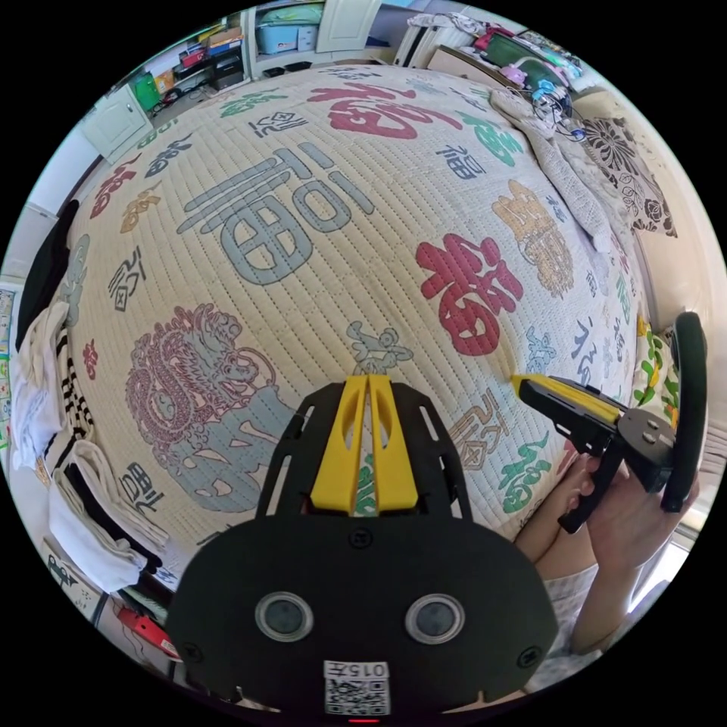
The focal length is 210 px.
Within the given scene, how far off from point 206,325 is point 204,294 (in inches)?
1.18

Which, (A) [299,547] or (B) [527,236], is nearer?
(A) [299,547]

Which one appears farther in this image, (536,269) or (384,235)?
(536,269)

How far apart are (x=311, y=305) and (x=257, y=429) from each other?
0.124m

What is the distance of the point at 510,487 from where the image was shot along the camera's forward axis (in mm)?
238

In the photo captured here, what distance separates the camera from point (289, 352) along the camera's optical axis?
0.584ft

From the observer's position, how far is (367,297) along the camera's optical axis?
188mm

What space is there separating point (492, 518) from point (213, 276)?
0.459m

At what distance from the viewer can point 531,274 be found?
22.8 cm

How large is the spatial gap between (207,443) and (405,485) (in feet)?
0.654

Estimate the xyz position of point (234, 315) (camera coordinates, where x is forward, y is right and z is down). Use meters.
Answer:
(0.165, -0.120, -0.049)

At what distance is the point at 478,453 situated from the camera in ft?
0.725

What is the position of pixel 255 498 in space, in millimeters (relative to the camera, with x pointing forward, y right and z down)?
(178, -116, 133)

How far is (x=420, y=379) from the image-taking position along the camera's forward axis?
201 millimetres

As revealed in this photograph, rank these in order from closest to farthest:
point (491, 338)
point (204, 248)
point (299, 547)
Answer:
1. point (299, 547)
2. point (204, 248)
3. point (491, 338)

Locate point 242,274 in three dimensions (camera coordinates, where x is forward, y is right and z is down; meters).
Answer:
(0.164, -0.115, -0.088)

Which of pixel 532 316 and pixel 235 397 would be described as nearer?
pixel 235 397

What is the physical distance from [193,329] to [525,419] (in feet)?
1.304

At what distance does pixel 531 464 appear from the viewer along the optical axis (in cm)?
24.4

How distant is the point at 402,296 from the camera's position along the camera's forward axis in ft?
0.635

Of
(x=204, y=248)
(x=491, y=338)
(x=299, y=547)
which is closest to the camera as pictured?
(x=299, y=547)

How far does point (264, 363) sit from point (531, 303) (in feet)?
1.074

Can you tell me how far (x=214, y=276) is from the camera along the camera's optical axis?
158 millimetres
